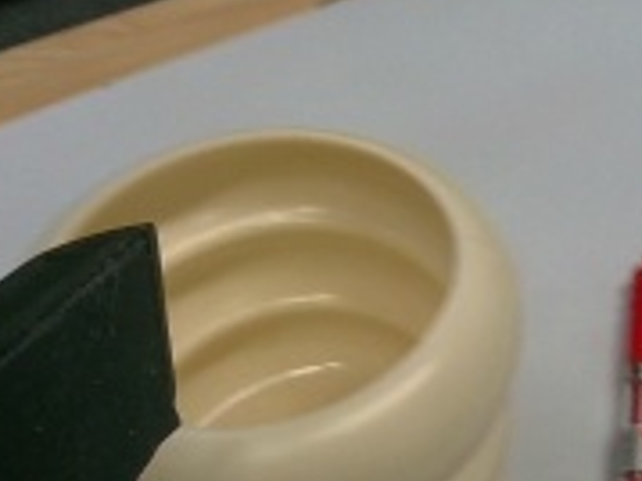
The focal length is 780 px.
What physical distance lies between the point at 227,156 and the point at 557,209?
161 mm

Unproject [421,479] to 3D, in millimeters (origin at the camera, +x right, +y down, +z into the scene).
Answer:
(18, 41, 135)

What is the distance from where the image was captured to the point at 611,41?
0.383m

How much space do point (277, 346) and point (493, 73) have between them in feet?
0.657

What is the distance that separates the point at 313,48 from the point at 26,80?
0.151m

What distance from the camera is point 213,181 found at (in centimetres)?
19.3

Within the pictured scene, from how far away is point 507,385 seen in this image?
0.147m

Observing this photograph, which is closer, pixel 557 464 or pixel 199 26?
pixel 557 464

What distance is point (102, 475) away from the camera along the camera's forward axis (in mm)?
82

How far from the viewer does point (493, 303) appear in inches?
5.76

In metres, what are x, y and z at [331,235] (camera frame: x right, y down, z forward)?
(0.004, -0.001, 0.205)

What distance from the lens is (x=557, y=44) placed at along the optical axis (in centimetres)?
38.4

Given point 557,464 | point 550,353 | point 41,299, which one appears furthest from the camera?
point 550,353

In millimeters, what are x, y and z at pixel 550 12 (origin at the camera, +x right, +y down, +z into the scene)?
(124, -124, 407)

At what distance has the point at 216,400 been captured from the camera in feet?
0.787

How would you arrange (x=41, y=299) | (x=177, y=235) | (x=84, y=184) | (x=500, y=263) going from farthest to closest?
(x=84, y=184), (x=177, y=235), (x=500, y=263), (x=41, y=299)

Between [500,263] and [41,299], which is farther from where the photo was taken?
[500,263]

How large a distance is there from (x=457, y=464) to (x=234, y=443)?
41 millimetres

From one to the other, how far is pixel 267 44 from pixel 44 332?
13.69 inches

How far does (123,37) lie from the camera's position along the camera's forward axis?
1.511 ft

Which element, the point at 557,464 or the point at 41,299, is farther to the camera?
the point at 557,464

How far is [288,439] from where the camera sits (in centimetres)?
12.8
